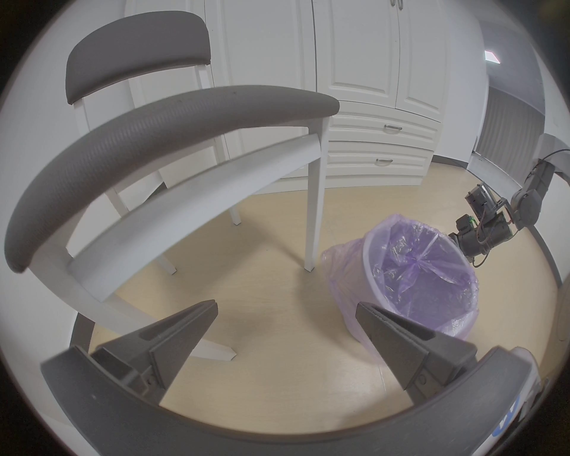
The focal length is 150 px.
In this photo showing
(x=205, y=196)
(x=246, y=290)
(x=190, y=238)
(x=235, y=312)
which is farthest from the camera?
(x=190, y=238)

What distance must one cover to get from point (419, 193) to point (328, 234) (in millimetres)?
752

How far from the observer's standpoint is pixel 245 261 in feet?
1.678

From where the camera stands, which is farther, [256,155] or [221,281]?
[221,281]

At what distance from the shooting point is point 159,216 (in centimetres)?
8.9

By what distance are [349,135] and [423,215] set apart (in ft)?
1.804

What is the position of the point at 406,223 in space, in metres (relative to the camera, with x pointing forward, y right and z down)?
(0.261, 0.247, -0.009)

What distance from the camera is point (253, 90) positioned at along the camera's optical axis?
0.085 metres

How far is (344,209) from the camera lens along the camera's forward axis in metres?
0.687

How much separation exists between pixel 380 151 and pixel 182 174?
3.387 feet

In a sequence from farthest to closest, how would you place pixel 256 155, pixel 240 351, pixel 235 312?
1. pixel 235 312
2. pixel 240 351
3. pixel 256 155

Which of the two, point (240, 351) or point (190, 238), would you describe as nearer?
point (240, 351)

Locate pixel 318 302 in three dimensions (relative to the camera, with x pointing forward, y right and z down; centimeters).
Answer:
(39.5, 9.4, 20.6)

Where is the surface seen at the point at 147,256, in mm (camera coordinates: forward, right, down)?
(85, -98, 20)

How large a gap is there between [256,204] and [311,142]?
58.0 cm

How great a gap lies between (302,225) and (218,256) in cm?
35.0

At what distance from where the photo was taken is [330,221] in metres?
0.635

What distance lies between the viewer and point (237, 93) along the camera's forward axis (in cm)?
7.7

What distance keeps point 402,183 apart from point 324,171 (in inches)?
35.85

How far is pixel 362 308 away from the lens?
0.261 feet

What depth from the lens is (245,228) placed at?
2.073ft

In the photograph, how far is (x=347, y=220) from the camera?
2.076ft

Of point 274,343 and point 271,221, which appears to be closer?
point 274,343
